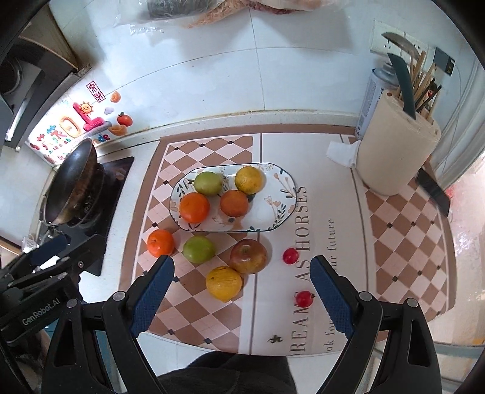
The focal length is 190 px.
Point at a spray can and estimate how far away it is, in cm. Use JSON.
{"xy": [371, 97], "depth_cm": 29.8}
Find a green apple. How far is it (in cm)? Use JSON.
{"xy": [199, 248], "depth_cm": 32.9}
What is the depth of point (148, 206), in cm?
44.7
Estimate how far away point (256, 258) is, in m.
0.297
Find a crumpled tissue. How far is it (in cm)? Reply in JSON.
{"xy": [340, 153], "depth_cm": 40.4}
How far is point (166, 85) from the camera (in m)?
0.386
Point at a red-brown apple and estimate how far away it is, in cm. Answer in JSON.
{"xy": [249, 256], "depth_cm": 29.8}
